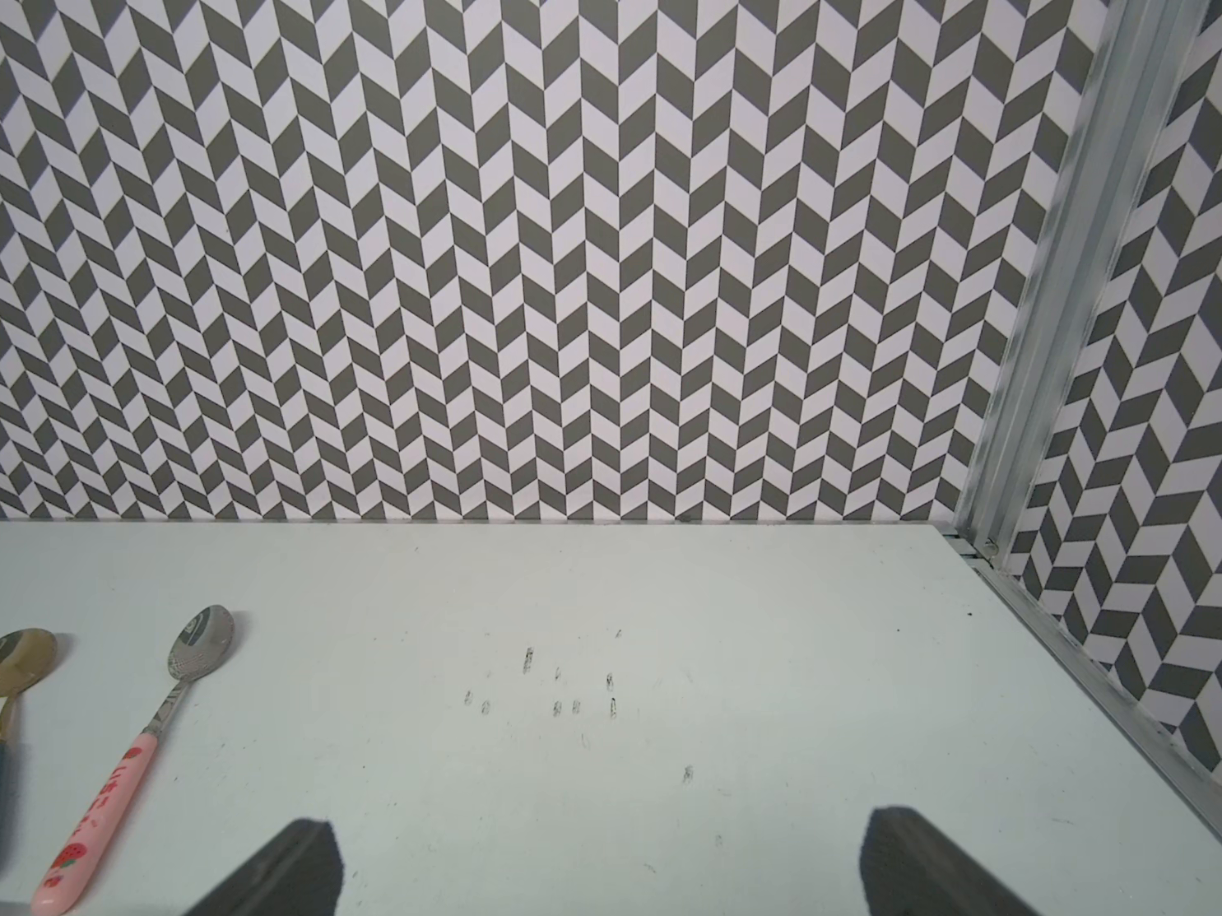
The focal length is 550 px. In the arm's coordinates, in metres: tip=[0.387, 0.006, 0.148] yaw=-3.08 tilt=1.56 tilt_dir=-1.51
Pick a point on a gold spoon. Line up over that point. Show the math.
Gold spoon: pixel (16, 660)
Going straight down, the gripper lands: below the picture
Gap right in the picture ≈ -0.332 m
Gap up in the picture ≈ 0.194 m
Picture right, in the arm's axes = (cos(yaw), sin(yaw)) = (cos(-3.08), sin(-3.08)) = (-0.998, -0.062)
Picture up, in the arm's axes = (-sin(yaw), cos(yaw)) = (0.062, -0.998)
Move = gap right × picture right + gap up × picture up = -0.332 × (-0.998, -0.062) + 0.194 × (0.062, -0.998) = (0.343, -0.173) m
New position = tip + move = (0.387, 0.006) + (0.343, -0.173) = (0.730, -0.167) m
Distance to move = √(0.343² + (-0.173)²) = 0.384 m
Already lined up (within 0.02 m)? 0.384 ≥ 0.02, so no
